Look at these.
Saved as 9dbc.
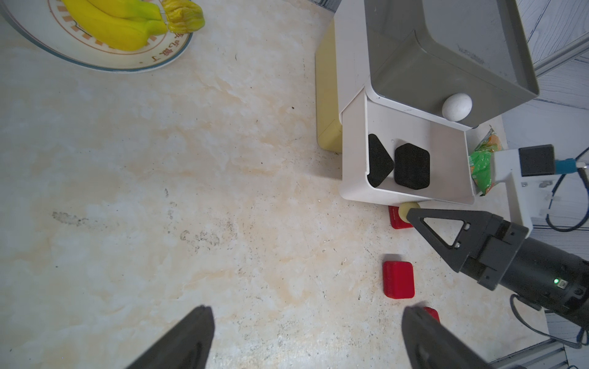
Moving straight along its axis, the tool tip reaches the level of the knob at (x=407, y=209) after 17.4 centimetres.
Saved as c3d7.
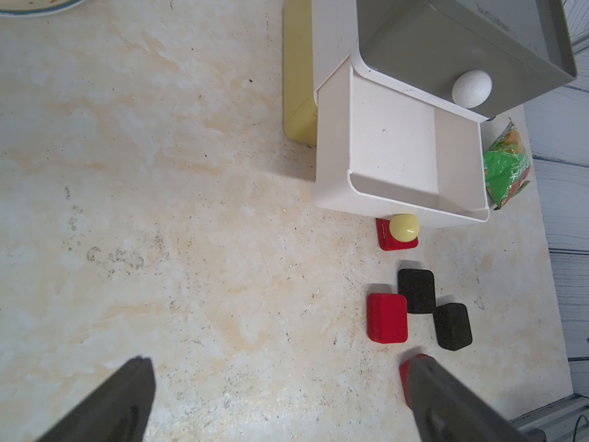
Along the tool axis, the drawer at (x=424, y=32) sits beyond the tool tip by 17.1 centimetres.
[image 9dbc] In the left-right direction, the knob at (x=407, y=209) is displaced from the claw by 14.0 centimetres to the right.
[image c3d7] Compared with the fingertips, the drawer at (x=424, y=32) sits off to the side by 11.0 centimetres to the right.
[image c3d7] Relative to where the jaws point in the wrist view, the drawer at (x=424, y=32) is 10.4 centimetres up.
